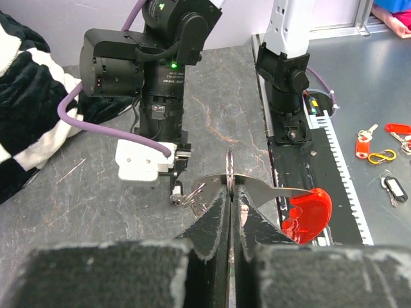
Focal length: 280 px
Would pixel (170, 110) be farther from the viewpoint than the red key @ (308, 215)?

Yes

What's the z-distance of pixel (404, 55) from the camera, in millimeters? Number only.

615

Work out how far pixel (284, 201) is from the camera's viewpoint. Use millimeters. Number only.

450

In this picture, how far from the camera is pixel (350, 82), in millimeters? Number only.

593

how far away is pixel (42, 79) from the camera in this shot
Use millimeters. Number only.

552

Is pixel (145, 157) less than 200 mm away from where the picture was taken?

No

